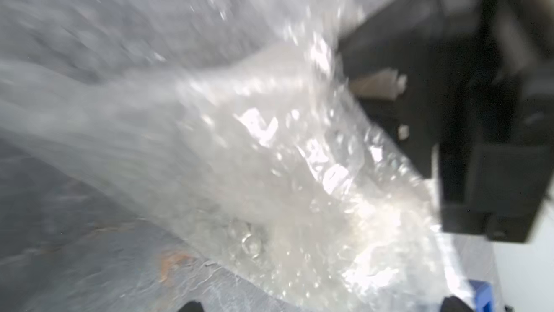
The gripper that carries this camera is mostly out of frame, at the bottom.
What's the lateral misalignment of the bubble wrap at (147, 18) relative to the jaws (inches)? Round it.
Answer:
left by 4
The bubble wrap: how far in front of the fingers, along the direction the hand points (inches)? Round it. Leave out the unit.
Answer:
4
